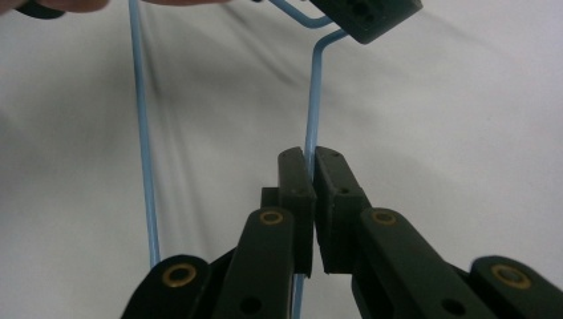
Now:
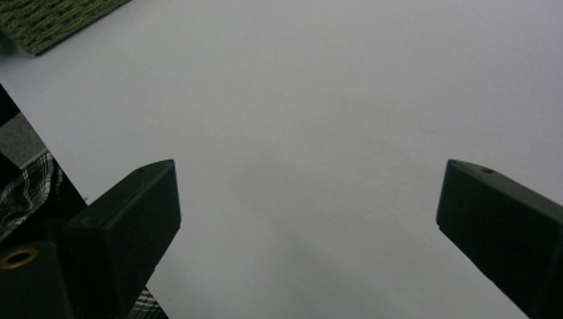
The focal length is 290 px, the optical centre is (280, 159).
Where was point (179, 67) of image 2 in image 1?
[108, 178]
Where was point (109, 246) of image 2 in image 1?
on the gripper
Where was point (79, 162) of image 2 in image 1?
out of view
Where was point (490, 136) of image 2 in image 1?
out of view
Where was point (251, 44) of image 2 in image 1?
[233, 141]
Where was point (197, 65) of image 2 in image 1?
[137, 180]
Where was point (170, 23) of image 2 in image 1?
[89, 66]
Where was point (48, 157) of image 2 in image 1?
out of view
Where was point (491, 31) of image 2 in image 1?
out of view
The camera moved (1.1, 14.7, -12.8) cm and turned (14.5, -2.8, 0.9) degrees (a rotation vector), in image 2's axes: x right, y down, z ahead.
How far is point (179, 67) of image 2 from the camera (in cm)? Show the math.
In image 1: (108, 178)
Lens distortion: small
Corrected for the turn = (108, 178) rotated by (-14.5, 2.8, -0.9) degrees = (119, 256)
Shift in y = 256 - 67 = 189 px
Pixels from centre = 256 - 159 = 97 px
Depth = (focal length * move down - pixels from centre * move ahead) / shift = (290 * 14.7 - 97 * (-12.8)) / 189 = (4263 - (-1241.6)) / 189 = 5504.6 / 189 = 29.1 cm
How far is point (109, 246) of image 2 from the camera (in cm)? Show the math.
In image 1: it moves with the camera, so can't triangulate
Estimated depth ~ 6.0 cm
